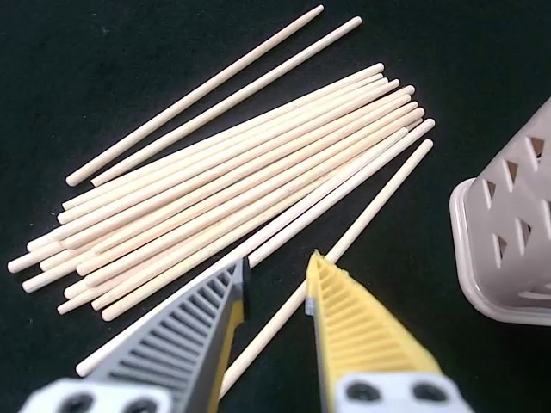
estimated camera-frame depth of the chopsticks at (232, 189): 0.193 metres.
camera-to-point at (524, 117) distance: 0.225 metres.
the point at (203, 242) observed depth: 0.183 metres.
